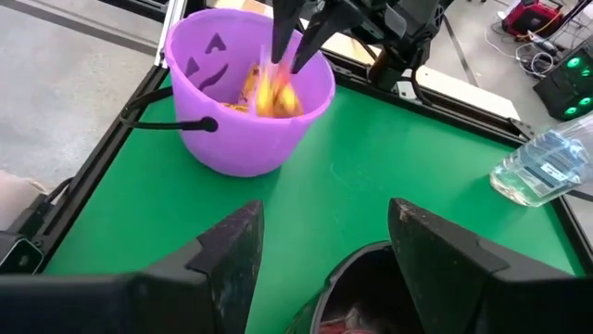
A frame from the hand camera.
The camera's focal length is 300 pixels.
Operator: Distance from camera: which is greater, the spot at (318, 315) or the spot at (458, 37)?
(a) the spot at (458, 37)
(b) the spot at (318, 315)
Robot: a
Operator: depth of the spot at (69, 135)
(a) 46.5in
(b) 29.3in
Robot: a
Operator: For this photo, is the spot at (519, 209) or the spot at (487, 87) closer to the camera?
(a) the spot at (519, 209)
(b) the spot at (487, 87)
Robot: a
